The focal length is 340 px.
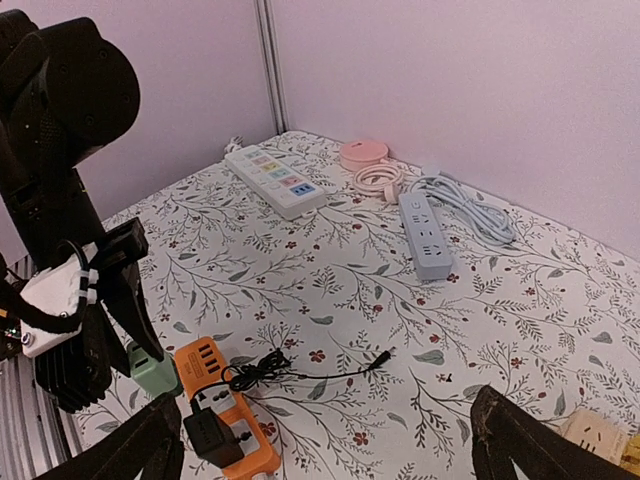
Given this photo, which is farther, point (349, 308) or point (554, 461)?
point (349, 308)

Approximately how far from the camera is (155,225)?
597 mm

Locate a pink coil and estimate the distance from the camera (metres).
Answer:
[368,155], 0.662 metres

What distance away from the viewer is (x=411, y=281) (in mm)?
424

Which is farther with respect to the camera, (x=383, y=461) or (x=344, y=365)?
(x=344, y=365)

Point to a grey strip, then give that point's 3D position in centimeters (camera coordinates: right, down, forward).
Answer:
[424,233], at (14.1, -0.6, 45.2)

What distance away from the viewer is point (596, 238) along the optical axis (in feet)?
1.418

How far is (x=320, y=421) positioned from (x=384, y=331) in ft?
0.411

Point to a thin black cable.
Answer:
(270,369)

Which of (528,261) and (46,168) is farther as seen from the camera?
(528,261)

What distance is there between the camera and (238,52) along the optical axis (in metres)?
0.754

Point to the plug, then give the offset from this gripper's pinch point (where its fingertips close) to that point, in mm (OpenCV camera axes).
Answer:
(152, 372), offset (-127, 47, 127)

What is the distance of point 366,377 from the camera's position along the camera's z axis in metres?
0.324

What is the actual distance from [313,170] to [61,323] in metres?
0.613

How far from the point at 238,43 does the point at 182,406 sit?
79.3 centimetres

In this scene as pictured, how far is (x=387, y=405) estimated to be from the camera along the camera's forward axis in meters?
0.298

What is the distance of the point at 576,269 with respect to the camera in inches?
15.51

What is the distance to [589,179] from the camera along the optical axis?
0.406 meters

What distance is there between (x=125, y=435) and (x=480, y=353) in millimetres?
349

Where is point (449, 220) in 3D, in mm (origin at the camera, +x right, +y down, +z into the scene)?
(202, -28, 514)

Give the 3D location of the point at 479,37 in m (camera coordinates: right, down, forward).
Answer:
(0.248, -0.315, 0.433)
